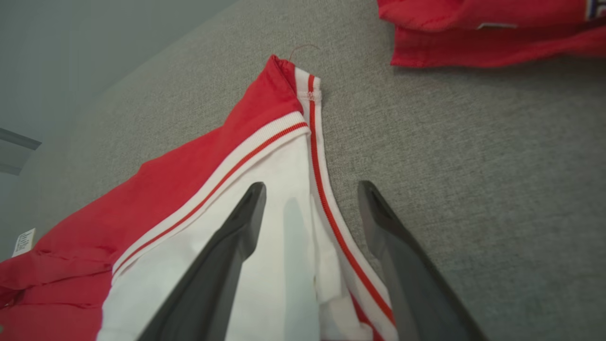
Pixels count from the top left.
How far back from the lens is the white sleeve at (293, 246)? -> The depth is 12.3 cm.
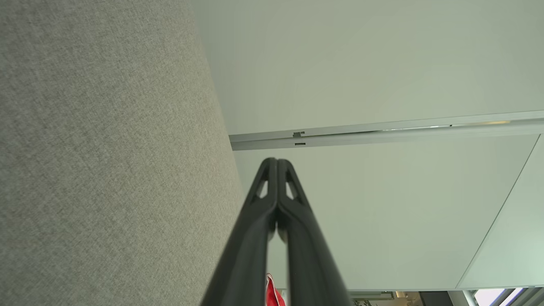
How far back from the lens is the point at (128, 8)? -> The depth is 19.5 cm.
